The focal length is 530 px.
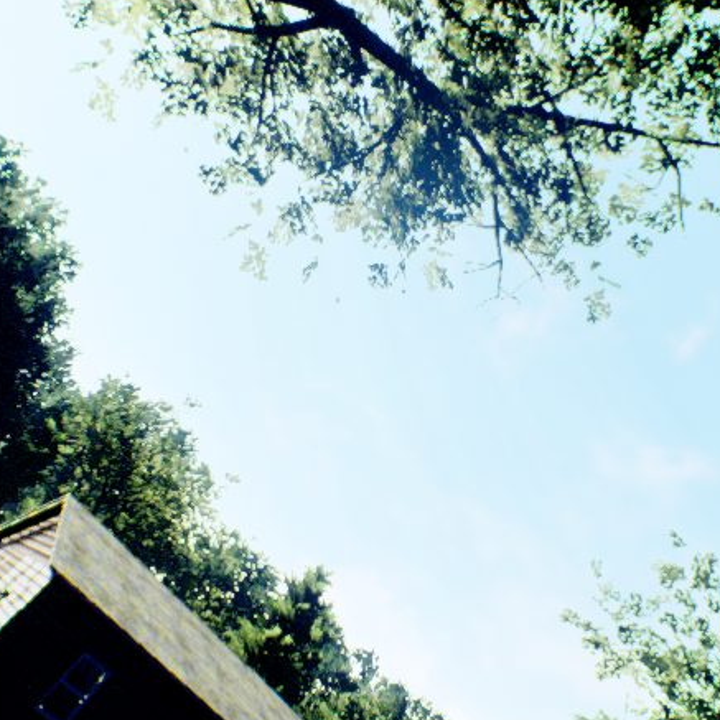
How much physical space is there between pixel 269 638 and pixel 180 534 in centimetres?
2270

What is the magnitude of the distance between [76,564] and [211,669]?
248 inches

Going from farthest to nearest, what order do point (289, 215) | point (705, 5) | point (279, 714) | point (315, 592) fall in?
1. point (315, 592)
2. point (279, 714)
3. point (289, 215)
4. point (705, 5)

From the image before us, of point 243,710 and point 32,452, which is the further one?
point 32,452

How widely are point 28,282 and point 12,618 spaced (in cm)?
7368

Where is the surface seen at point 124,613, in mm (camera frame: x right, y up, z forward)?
(-6543, -7108, 14363)

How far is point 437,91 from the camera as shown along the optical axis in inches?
469

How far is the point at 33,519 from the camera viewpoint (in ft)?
67.8

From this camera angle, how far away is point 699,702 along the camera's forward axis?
22131 mm

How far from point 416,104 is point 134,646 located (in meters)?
15.9

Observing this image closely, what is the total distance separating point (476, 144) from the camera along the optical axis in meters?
13.2

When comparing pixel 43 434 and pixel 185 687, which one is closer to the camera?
pixel 185 687

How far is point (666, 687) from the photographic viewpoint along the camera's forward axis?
2453 cm

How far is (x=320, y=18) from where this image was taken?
9.88 meters

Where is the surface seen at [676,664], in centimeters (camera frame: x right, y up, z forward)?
(1423, -1378, 2257)

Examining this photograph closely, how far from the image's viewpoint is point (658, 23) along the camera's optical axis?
918 cm

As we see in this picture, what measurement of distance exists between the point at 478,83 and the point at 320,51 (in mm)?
3732

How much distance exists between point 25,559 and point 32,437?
6716 centimetres

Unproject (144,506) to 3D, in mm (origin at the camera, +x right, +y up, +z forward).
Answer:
(-22690, -15667, 55081)

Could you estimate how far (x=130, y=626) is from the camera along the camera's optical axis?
552 inches

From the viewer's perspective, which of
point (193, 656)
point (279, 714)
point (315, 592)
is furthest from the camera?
point (315, 592)

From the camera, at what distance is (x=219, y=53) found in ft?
52.9

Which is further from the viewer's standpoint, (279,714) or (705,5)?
(279,714)
